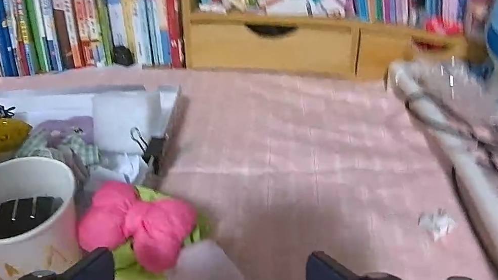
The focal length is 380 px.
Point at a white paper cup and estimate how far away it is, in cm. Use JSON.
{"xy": [50, 246], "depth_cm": 18.6}
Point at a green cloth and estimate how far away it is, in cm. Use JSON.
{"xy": [129, 271], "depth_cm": 23.6}
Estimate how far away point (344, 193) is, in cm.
31.1
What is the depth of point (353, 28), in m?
0.475
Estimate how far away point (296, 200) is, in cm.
30.9
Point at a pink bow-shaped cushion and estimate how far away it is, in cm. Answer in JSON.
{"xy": [160, 225], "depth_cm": 20.6}
